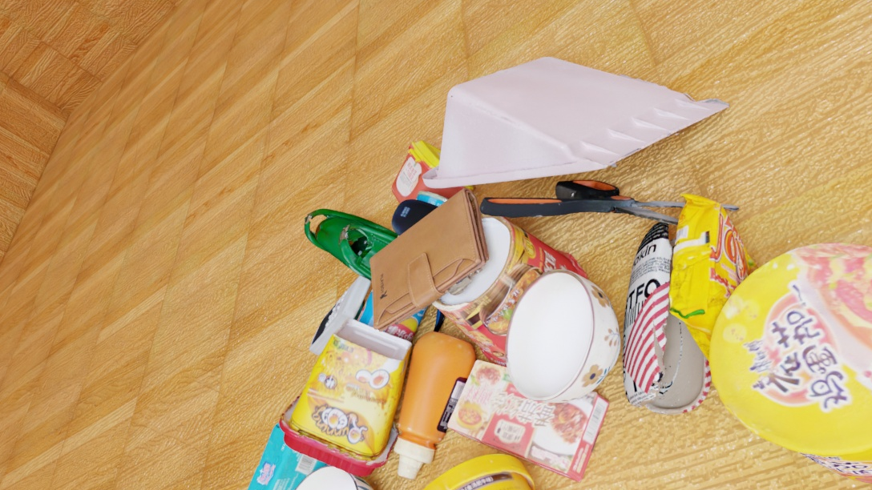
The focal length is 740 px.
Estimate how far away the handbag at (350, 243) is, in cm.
92.8
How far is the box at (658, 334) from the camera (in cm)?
61.8
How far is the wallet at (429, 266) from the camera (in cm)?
71.1
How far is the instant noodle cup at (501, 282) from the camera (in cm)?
73.1
